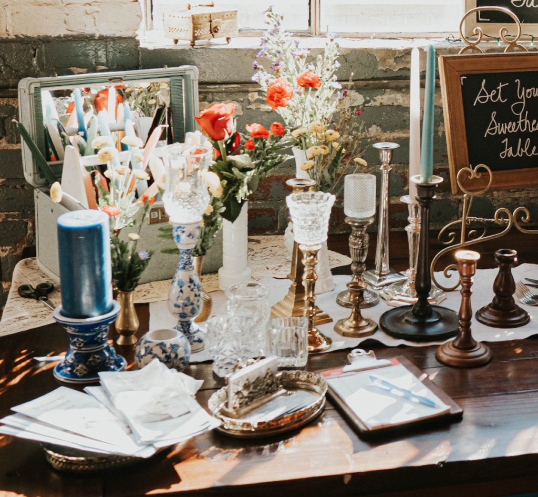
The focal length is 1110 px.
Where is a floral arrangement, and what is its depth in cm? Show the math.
Pixel: (310, 103)
Endpoints: (268, 9), (342, 174)
Size in the image = √((342 − 268)² + (174 − 9)²) = 181 px
True size ≈ 34.3 cm
Distance from the camera = focal length × true size ÷ size in the image = 1110 × 34.3 ÷ 181 = 210.3 cm
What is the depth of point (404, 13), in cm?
255.6
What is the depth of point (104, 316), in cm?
172.9
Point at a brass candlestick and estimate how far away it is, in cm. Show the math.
Pixel: (296, 274)
Endpoints: (296, 315), (298, 178)
Size in the image = √((298 − 296)² + (315 − 178)²) = 137 px
True size ≈ 24.0 cm
Distance from the camera = focal length × true size ÷ size in the image = 1110 × 24.0 ÷ 137 = 194.5 cm
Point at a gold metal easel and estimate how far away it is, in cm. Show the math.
Pixel: (466, 174)
Endpoints: (455, 288), (498, 8)
Size in the image = √((498 − 455)² + (288 − 8)²) = 283 px
True size ≈ 52.9 cm
Distance from the camera = focal length × true size ÷ size in the image = 1110 × 52.9 ÷ 283 = 207.5 cm
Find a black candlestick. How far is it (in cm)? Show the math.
Pixel: (421, 312)
Endpoints: (420, 341), (434, 176)
Size in the image = √((434 − 420)² + (341 − 176)²) = 166 px
True size ≈ 28.4 cm
Distance from the camera = focal length × true size ÷ size in the image = 1110 × 28.4 ÷ 166 = 189.9 cm
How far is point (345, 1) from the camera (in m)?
2.514
